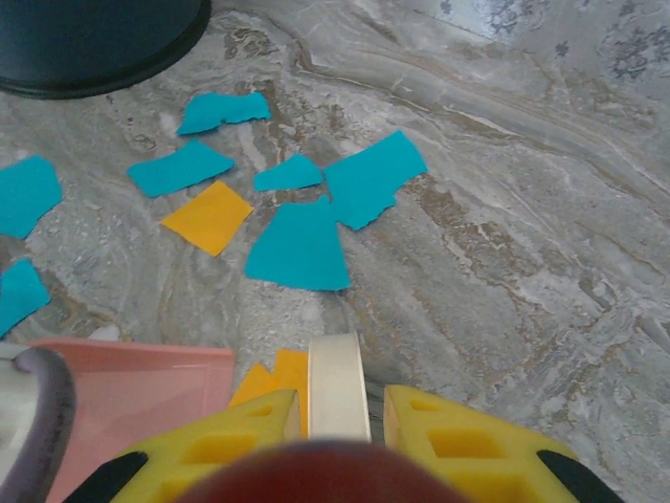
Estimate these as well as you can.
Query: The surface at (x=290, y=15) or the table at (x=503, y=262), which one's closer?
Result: table at (x=503, y=262)
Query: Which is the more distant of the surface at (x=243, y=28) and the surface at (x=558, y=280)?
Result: surface at (x=243, y=28)
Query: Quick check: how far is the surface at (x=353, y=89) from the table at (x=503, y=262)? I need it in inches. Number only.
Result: 7.7
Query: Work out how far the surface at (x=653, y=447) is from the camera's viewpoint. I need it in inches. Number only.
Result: 9.0
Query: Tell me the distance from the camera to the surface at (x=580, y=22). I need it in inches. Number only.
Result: 13.7
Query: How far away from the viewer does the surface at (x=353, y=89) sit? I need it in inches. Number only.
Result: 14.2
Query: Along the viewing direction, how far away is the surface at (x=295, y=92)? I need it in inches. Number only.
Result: 14.0
